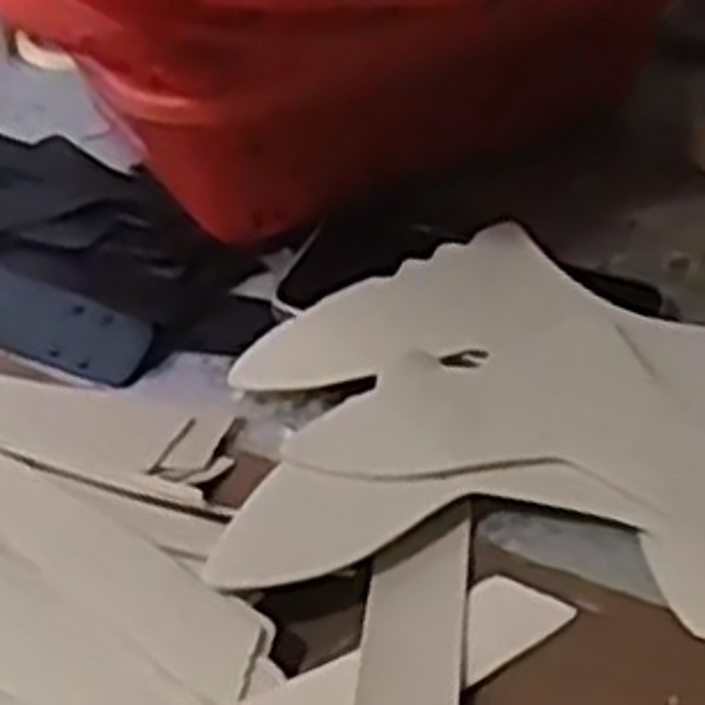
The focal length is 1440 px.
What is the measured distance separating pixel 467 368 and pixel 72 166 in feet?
0.88

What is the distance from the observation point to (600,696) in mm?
467

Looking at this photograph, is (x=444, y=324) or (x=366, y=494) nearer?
(x=366, y=494)

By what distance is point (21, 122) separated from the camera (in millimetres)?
786

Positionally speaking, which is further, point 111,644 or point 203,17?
point 203,17

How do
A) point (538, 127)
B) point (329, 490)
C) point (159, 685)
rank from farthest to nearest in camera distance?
point (538, 127) > point (329, 490) > point (159, 685)

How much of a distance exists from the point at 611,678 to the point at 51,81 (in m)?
0.48

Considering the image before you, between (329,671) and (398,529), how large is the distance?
65 mm

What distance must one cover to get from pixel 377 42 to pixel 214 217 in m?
0.13

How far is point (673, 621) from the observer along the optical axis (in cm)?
48.4

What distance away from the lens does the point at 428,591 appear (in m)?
0.49

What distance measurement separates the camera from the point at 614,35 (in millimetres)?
619

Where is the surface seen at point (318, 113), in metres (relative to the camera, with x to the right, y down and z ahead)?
(-0.014, -0.099, 0.594)

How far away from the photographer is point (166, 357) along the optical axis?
0.61m

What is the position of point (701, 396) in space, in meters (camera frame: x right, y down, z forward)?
(0.134, 0.017, 0.552)

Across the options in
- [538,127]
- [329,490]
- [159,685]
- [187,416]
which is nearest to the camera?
[159,685]

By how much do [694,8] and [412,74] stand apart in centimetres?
24.9

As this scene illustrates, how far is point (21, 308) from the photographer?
24.96 inches

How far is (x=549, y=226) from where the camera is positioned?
0.72m

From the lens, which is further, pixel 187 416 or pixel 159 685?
pixel 187 416

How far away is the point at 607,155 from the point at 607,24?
0.296ft

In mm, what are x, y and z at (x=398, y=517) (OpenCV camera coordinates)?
(16, 58, 515)

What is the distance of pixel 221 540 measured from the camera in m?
0.49
